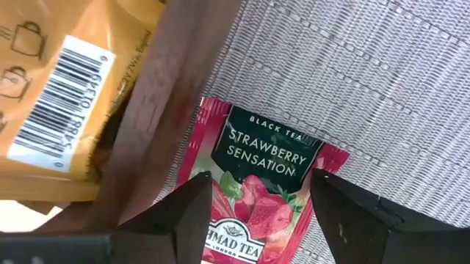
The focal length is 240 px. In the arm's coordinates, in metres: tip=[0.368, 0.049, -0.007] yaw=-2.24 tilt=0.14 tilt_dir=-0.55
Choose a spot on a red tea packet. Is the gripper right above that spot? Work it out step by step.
Red tea packet: at (258, 156)
Going straight down, the gripper lands at: (258, 175)
Error right in the image ≈ -0.001 m
Error up in the image ≈ 0.011 m
Image right, in the arm's axes = (cos(yaw), sin(yaw)) = (cos(-2.24), sin(-2.24)) = (-0.620, -0.784)
Image up, in the arm's axes = (-sin(yaw), cos(yaw)) = (0.784, -0.620)
Move = error right × image right + error up × image up = -0.001 × (-0.620, -0.784) + 0.011 × (0.784, -0.620) = (0.009, -0.006) m
Target = tip + move = (0.368, 0.049) + (0.009, -0.006) = (0.377, 0.043) m
Distance to move = √(0.009² + (-0.006)²) = 0.011 m
Lined up (within 0.02 m)? 0.011 < 0.02, so yes
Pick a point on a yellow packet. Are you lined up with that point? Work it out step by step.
Yellow packet: at (74, 41)
Going straight down, the gripper lands at: (258, 175)
Error right in the image ≈ -0.045 m
Error up in the image ≈ 0.051 m
Image right, in the arm's axes = (cos(yaw), sin(yaw)) = (cos(-2.24), sin(-2.24)) = (-0.620, -0.784)
Image up, in the arm's axes = (-sin(yaw), cos(yaw)) = (0.784, -0.620)
Move = error right × image right + error up × image up = -0.045 × (-0.620, -0.784) + 0.051 × (0.784, -0.620) = (0.068, 0.004) m
Target = tip + move = (0.368, 0.049) + (0.068, 0.004) = (0.436, 0.053) m
Distance to move = √(0.068² + 0.004²) = 0.068 m
Lined up (within 0.02 m)? 0.068 ≥ 0.02, so no
